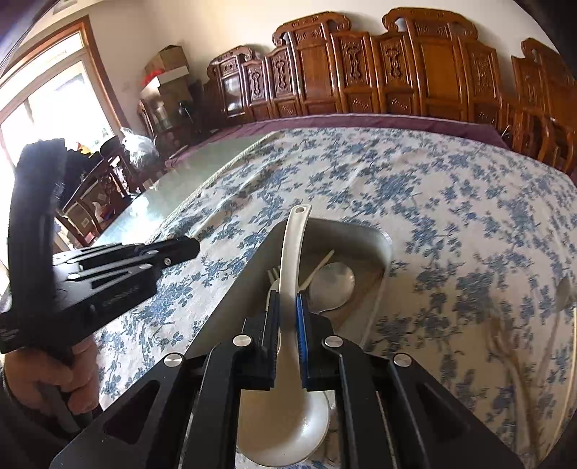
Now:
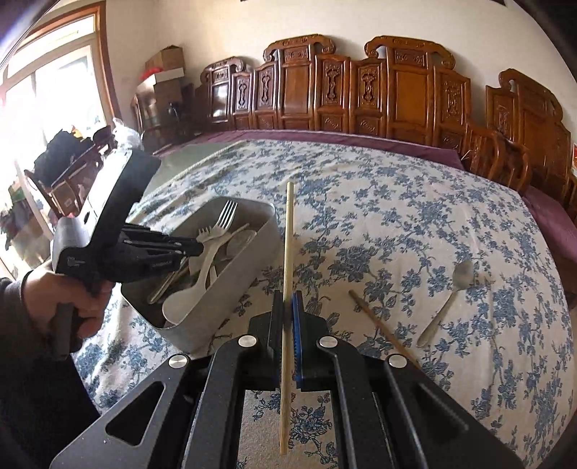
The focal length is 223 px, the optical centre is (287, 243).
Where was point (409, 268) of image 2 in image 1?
[523, 294]
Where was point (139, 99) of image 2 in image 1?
[145, 104]
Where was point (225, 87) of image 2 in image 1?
[237, 79]
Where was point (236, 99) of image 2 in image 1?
[250, 90]
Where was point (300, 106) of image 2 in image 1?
[323, 88]
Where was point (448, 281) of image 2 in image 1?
[552, 302]
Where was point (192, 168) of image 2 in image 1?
[222, 170]
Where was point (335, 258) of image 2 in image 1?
[456, 294]
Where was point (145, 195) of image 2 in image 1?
[169, 211]
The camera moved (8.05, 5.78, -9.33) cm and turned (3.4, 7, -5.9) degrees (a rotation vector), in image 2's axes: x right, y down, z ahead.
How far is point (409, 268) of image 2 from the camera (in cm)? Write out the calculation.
Same point in image 1: (523, 294)
Lens distortion: too large to triangulate
Estimated depth ≈ 24.9 cm
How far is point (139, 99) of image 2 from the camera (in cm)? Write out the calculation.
Same point in image 1: (145, 104)
Lens distortion: too large to triangulate
Estimated depth ≈ 133.4 cm
